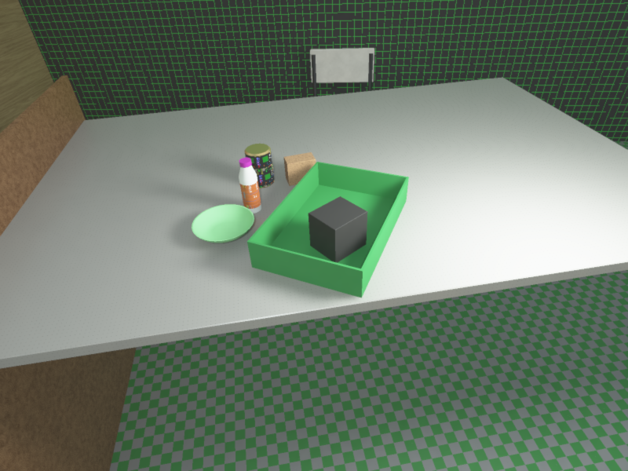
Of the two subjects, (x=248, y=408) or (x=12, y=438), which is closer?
(x=12, y=438)

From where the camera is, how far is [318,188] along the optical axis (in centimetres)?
117.2

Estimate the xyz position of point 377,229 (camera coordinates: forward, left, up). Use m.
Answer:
(1.007, -0.156, 0.015)

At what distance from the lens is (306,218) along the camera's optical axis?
3.466ft

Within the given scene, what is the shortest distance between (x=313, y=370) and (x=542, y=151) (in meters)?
1.215

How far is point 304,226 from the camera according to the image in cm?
103.0

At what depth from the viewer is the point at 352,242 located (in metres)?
0.920

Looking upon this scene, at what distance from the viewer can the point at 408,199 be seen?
1.109 m

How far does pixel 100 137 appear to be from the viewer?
1528 millimetres

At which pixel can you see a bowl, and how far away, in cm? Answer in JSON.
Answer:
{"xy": [223, 223], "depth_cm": 105.5}

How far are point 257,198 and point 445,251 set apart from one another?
490 millimetres

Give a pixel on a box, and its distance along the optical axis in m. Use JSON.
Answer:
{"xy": [297, 166], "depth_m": 1.162}

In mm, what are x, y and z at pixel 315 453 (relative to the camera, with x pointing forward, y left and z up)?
(1494, -7, -798)

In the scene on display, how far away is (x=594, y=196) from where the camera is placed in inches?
42.53

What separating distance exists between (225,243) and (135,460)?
105.3 cm

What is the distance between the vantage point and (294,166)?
3.800 ft

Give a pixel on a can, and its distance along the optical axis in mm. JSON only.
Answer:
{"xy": [261, 163], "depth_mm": 1139}

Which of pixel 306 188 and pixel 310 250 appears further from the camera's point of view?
pixel 306 188

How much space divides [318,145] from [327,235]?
0.592 metres

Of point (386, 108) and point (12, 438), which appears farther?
point (386, 108)
